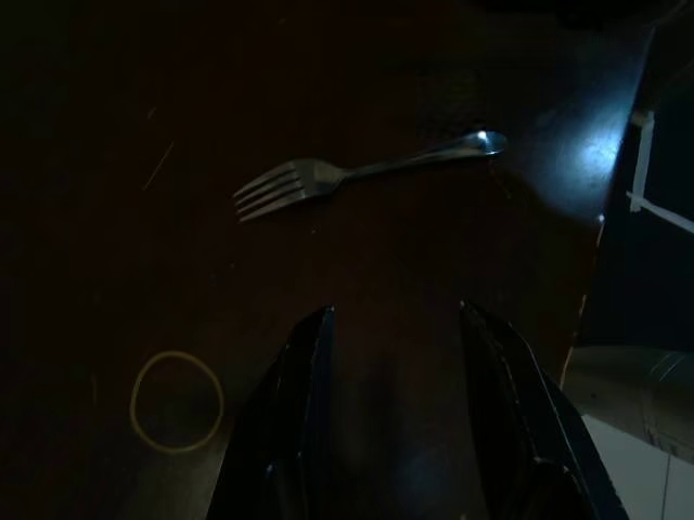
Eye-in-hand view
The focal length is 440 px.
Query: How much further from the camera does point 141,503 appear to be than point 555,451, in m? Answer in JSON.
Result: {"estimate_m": 0.112}
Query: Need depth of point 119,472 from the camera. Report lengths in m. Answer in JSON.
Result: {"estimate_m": 0.183}
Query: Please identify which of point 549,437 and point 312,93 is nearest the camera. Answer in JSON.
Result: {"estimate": "point 549,437"}
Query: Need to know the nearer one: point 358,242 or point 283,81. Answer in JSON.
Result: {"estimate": "point 358,242"}
